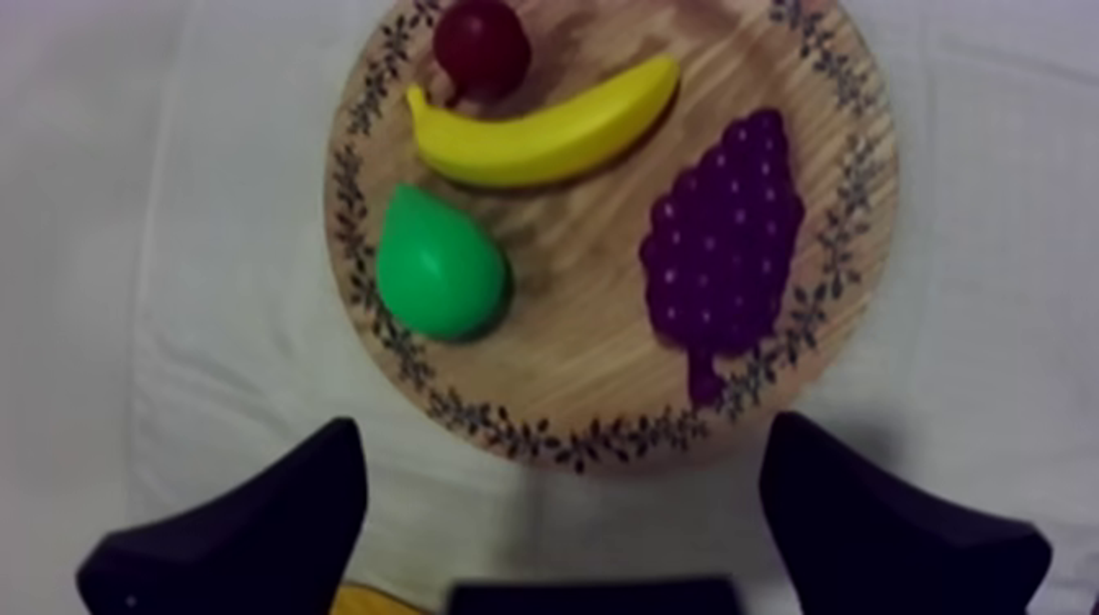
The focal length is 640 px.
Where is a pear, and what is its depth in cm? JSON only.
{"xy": [440, 259], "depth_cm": 29.9}
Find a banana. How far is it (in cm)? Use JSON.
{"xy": [532, 151], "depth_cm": 30.1}
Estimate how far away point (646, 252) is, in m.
0.279
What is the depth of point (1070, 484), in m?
0.241
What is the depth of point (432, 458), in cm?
37.0
